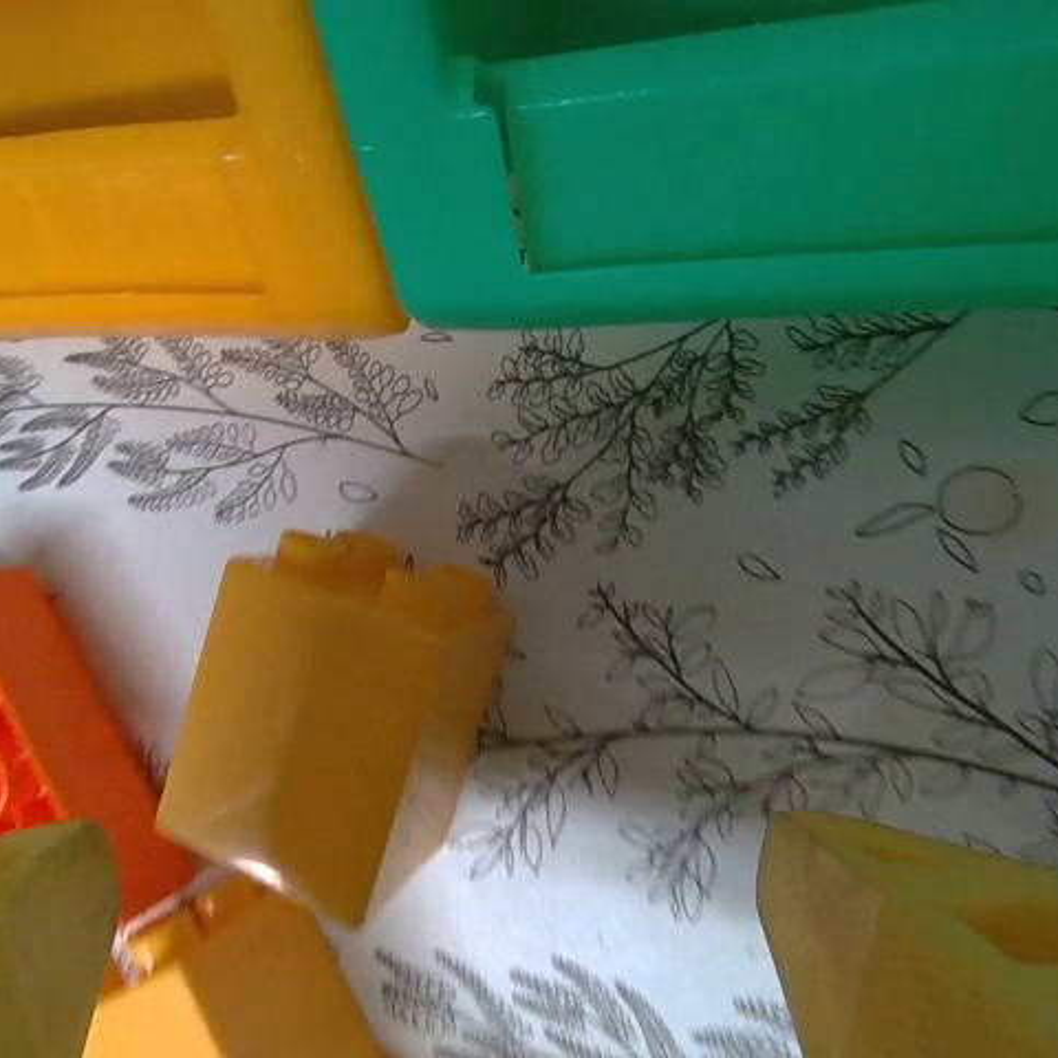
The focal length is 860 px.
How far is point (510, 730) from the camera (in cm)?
13.0
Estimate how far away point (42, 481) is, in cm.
16.1
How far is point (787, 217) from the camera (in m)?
0.082
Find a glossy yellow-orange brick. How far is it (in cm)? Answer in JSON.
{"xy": [333, 730], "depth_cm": 10.4}
